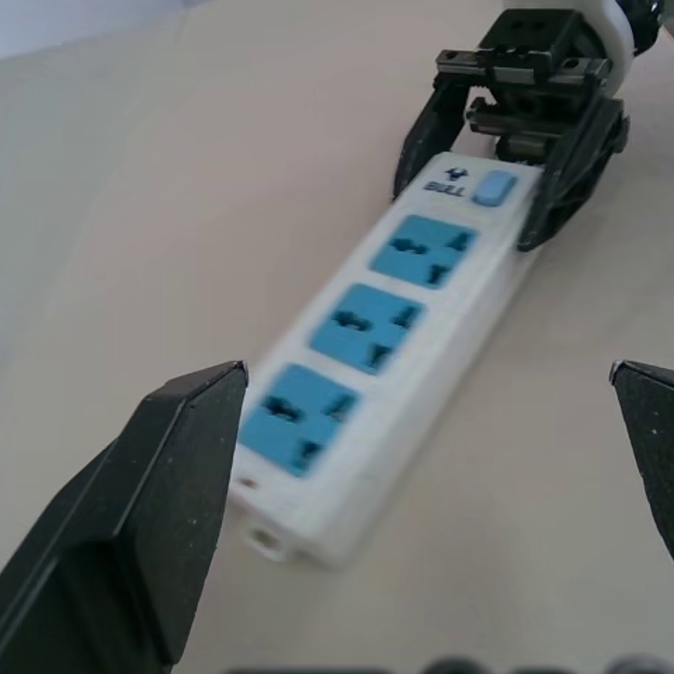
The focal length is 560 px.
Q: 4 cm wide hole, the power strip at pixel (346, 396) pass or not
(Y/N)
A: N
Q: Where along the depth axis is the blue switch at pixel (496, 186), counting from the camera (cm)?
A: ~22.5 cm
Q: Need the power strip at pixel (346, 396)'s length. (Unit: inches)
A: ~7.1 in
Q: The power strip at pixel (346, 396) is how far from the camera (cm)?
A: ~18.4 cm
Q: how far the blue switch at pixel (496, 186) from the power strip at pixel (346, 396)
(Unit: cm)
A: ~10.9 cm
